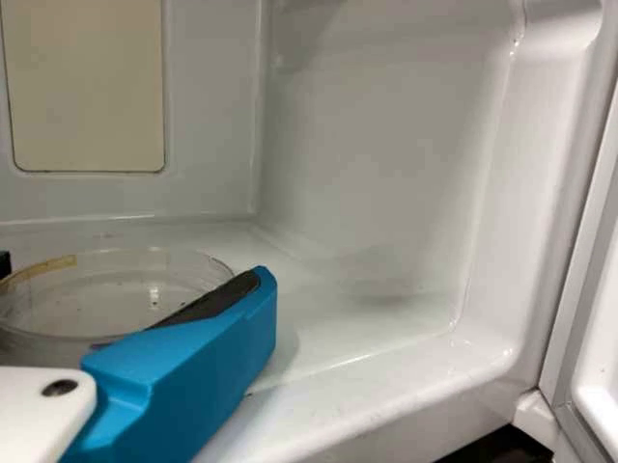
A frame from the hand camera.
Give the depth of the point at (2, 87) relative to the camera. 24.1 centimetres.
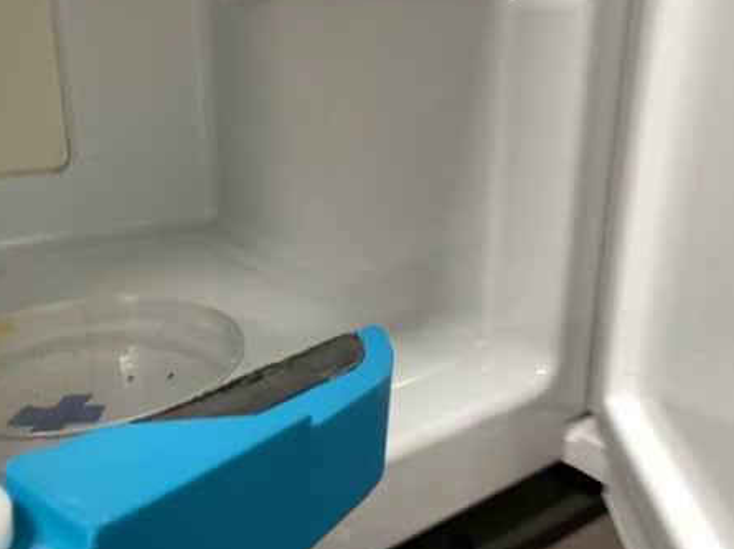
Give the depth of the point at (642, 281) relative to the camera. 20.5 centimetres.
